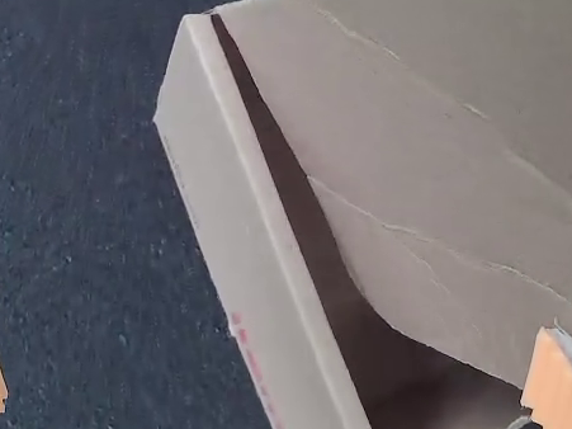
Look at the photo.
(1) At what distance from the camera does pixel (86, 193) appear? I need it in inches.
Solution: Maybe 9.1 inches.
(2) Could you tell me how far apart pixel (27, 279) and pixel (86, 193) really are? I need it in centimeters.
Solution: I get 3.6 centimeters.
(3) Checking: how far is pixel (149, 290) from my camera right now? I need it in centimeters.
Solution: Roughly 23.1 centimeters.
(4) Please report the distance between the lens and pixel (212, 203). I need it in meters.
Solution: Its depth is about 0.199 meters.
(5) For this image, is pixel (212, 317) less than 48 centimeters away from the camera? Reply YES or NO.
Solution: YES.
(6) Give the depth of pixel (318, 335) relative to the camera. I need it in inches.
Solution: Roughly 5.9 inches from the viewpoint.
